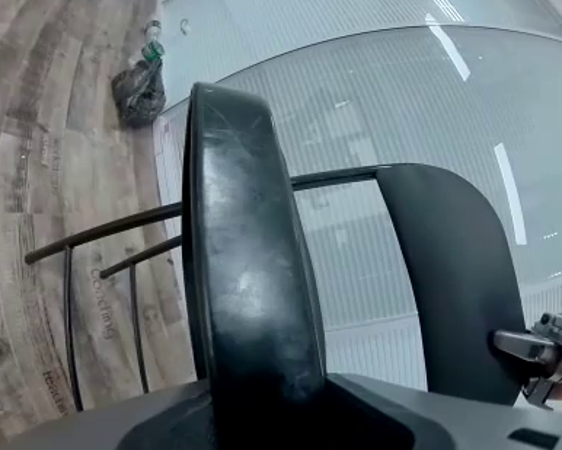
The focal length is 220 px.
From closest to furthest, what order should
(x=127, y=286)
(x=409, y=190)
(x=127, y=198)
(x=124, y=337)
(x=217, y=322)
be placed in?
(x=217, y=322) → (x=409, y=190) → (x=124, y=337) → (x=127, y=286) → (x=127, y=198)

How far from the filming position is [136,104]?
0.804 metres

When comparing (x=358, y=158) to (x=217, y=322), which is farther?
(x=358, y=158)

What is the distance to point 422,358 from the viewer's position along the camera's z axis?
23.40 inches

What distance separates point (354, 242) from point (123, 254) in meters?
0.781

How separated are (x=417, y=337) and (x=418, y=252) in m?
0.545

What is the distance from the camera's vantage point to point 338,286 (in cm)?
70.9

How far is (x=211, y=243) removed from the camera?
0.083 meters

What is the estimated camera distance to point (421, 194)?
0.303 meters

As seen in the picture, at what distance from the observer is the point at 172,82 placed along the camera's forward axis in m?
0.998

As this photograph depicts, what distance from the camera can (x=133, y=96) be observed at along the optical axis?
779 mm

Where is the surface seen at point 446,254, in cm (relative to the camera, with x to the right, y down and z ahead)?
(24.0, 3.3, 27.4)

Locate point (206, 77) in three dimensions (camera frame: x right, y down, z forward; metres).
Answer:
(-0.341, -0.695, 0.944)

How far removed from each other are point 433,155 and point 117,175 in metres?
1.130

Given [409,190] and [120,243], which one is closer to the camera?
[409,190]

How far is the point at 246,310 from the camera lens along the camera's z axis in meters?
0.076

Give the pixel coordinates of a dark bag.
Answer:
(136, 85)
